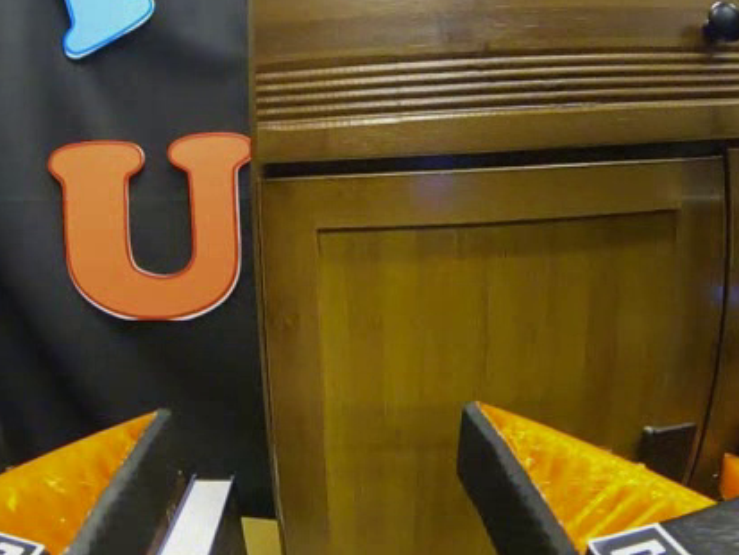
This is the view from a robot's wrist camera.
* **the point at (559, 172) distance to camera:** 27.0 cm
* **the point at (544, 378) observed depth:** 30.3 cm
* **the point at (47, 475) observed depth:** 10.9 cm
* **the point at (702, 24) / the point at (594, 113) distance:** 9.9 cm
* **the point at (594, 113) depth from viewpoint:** 26.3 cm
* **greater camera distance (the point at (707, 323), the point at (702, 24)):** the point at (707, 323)
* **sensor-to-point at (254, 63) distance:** 26.6 cm
